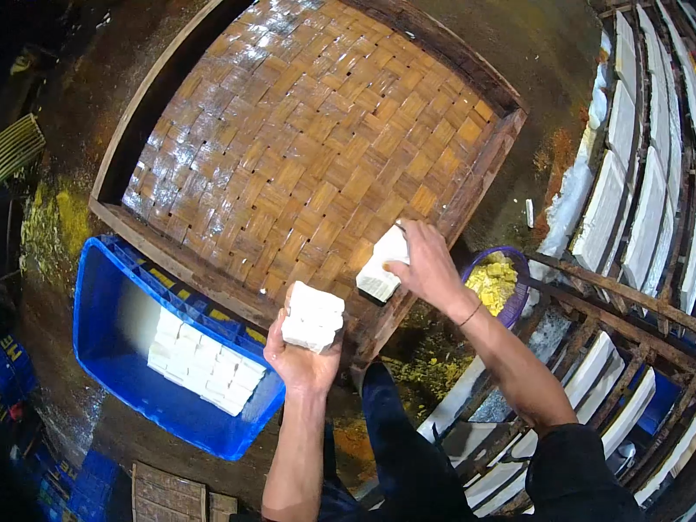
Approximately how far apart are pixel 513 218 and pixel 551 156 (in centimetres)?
40.6

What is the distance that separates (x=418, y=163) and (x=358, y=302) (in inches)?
10.24

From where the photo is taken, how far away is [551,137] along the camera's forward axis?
0.906 metres

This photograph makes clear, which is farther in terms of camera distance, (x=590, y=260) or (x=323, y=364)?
(x=590, y=260)

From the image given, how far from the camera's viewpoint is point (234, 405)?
1.938ft

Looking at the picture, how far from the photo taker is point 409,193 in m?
0.430

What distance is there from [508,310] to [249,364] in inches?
38.14

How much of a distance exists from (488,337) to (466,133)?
357mm

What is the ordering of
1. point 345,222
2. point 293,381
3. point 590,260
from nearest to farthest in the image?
point 293,381 < point 345,222 < point 590,260

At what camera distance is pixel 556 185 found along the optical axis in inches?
37.90

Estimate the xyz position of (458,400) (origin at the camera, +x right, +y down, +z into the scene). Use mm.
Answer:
(566, 737, 1189)

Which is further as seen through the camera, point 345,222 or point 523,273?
point 523,273

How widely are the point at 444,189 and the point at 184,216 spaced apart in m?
0.449

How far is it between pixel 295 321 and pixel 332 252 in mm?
162

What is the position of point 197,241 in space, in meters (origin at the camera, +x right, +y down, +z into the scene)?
(-0.255, -0.032, 0.402)

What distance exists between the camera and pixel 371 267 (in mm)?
437

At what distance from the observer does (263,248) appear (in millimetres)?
418

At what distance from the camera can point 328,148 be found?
0.392 metres

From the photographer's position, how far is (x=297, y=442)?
0.281 m

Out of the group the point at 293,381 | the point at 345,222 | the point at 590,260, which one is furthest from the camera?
the point at 590,260

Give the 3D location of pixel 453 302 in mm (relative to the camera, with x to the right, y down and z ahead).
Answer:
(130, 51, 312)

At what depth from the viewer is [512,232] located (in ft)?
3.257
